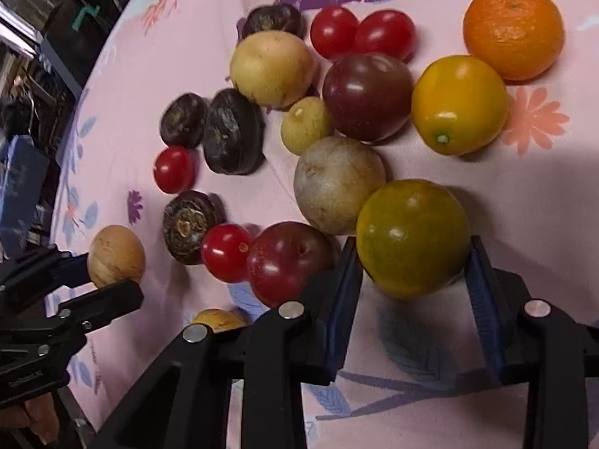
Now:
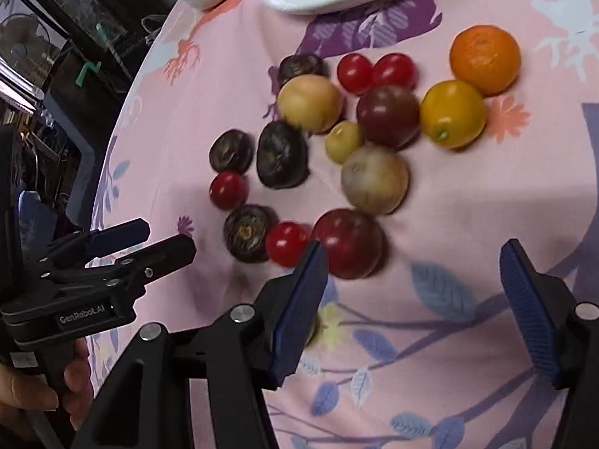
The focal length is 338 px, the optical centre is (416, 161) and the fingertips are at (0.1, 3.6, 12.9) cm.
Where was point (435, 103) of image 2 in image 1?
[437, 87]
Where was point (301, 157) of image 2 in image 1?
[255, 138]
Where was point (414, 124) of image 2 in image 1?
[403, 113]
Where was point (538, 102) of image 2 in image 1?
[581, 103]
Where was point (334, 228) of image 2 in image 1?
[275, 252]
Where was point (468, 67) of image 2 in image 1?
[490, 40]
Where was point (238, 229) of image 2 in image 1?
[176, 224]
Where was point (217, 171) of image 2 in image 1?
[166, 143]
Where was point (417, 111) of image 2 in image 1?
[408, 94]
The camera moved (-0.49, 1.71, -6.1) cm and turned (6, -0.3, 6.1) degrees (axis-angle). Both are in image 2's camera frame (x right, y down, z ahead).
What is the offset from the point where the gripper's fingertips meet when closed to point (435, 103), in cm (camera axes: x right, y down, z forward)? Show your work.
Match in image 1: (437, 87)
Lens distortion: small
With the camera's turn undone = (437, 87) rotated by (-6, 0.3, -6.1) degrees = (432, 121)
Shift in y = 121 − 103 = 18 px
Pixels from centre = 121 − 161 = -40 px
Depth = (focal length × move down − pixels from centre × move ahead) / shift = (338 × 1.71 − (-40) × (-6.1)) / 18 = (577.98 − 244) / 18 = 333.98 / 18 = 18.6 cm
Right of the camera = (x − centre x) × depth / focal length = (435 − 416) × 18.6 / 338 = 1.0 cm
Down from the camera = (y − centre y) × depth / focal length = (103 − 161) × 18.6 / 338 = -3.2 cm
From the fingertips = (right, down, depth) − fingertips = (1.0, -3.2, 18.6) − (0.1, 3.6, 12.9) = (0.9, -6.8, 5.7) cm
Is that point where the fingertips would close? no
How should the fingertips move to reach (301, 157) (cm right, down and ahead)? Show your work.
Match in image 1: (255, 138)
Lens distortion: too large to triangulate
Depth ≈ 22.3 cm
Right of the camera ≈ -7.9 cm
Down from the camera ≈ -0.2 cm
From the fingertips = (right, down, depth) − fingertips = (-7.9, -0.2, 22.3) − (0.1, 3.6, 12.9) = (-8.0, -3.8, 9.4) cm
Is that point where the fingertips would close? no
